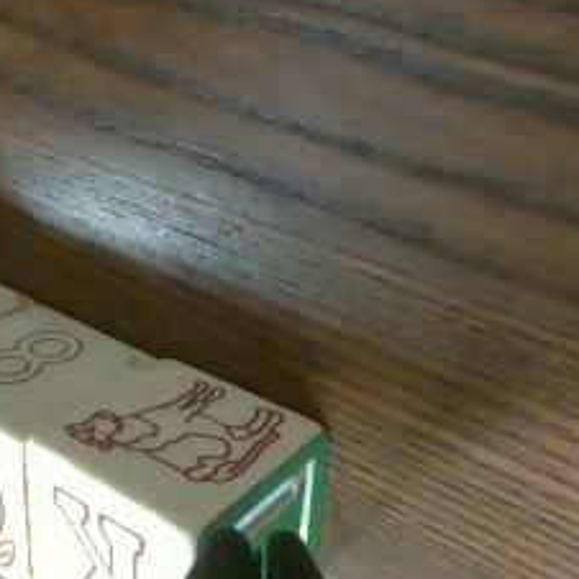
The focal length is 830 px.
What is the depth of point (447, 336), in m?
0.10
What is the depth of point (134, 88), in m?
0.12
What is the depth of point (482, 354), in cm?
10.0
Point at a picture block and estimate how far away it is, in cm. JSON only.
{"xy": [175, 459], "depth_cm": 10.9}
